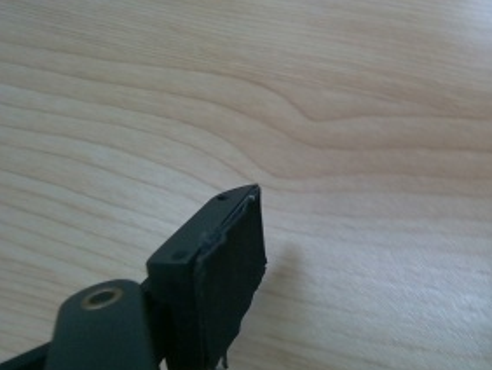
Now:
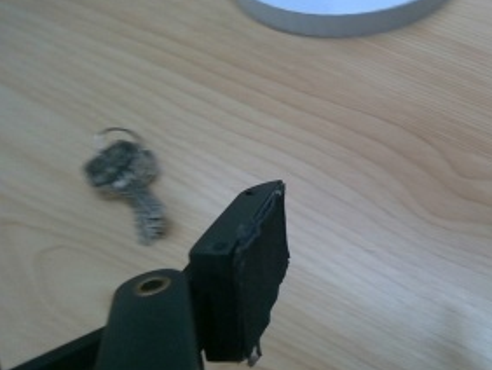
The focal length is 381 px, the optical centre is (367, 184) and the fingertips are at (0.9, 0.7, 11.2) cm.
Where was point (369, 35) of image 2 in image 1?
out of view
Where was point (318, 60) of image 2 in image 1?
[127, 18]
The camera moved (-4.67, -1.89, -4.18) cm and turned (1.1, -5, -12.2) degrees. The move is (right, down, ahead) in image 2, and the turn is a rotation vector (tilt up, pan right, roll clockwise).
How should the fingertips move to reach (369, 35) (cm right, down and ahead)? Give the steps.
Match in image 1: out of view, so can't triangulate
Depth ≈ 23.3 cm
Right of the camera = (x - centre x) * depth / focal length = (369 - 367) * 23.3 / 381 = 0.1 cm
Down from the camera = (y - centre y) * depth / focal length = (35 - 184) * 23.3 / 381 = -9.1 cm
Offset = (right, down, depth) - fingertips = (0.1, -9.1, 23.3) - (0.9, 0.7, 11.2) = (-0.8, -9.8, 12.1) cm
Would the fingertips close on that exact spot? no
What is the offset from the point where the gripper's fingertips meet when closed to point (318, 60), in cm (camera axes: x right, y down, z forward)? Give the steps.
Match in image 1: (127, 18)
Lens distortion: small
With the camera's turn undone = (127, 18) rotated by (-1.1, 5, 12.2) degrees = (210, -7)
Shift in x = 210 - 318 = -108 px
Pixels from centre = 210 - 367 = -157 px
Depth = (focal length * move right - pixels from centre * move ahead) / shift = (381 * (-4.67) - (-157) * (-4.18)) / (-108) = (-1779.27 - 656.26) / (-108) = -2435.53 / (-108) = 22.6 cm
Right of the camera = (x - centre x) * depth / focal length = (318 - 367) * 22.6 / 381 = -2.9 cm
Down from the camera = (y - centre y) * depth / focal length = (60 - 184) * 22.6 / 381 = -7.4 cm
Offset = (right, down, depth) - fingertips = (-2.9, -7.4, 22.6) - (0.9, 0.7, 11.2) = (-3.8, -8.1, 11.4) cm
Would the fingertips close on that exact spot? no
